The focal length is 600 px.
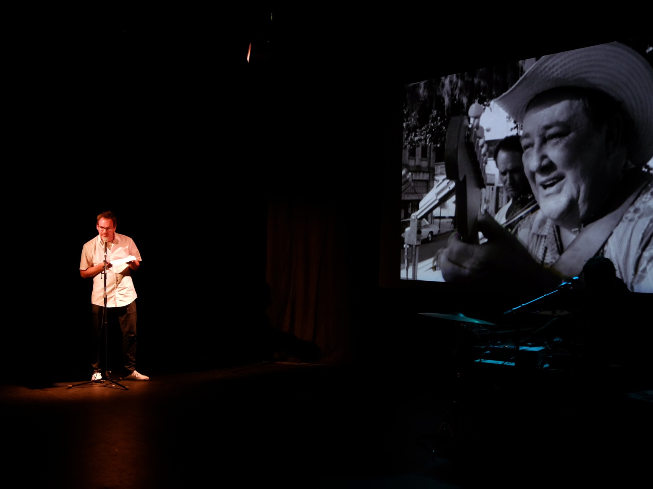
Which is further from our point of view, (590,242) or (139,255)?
(139,255)

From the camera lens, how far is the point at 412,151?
602cm

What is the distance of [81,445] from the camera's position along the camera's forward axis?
12.6ft

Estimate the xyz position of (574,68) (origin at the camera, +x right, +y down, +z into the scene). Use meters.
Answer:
(2.00, -1.43, 4.83)

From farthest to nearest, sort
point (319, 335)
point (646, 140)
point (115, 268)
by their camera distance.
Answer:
point (319, 335) → point (115, 268) → point (646, 140)

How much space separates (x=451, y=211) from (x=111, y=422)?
3.40 m

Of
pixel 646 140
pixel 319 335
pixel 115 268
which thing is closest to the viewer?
pixel 646 140

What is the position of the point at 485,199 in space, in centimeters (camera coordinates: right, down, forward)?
(143, -40, 539)

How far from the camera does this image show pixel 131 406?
190 inches

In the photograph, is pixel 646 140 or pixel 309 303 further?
pixel 309 303

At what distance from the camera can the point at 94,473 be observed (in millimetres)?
3368

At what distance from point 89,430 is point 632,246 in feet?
13.6

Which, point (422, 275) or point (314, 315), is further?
point (314, 315)

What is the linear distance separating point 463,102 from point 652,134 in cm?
171

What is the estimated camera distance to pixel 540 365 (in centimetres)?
377

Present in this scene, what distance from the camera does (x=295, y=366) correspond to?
6.87 m

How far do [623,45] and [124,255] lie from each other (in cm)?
459

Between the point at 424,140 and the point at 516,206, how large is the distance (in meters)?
1.21

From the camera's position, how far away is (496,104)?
5.32 meters

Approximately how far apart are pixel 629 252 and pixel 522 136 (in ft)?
4.28

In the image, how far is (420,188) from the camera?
5943 mm

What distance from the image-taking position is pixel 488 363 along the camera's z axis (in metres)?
3.89

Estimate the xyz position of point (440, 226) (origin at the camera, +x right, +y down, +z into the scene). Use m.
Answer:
(1.09, -0.17, 5.73)
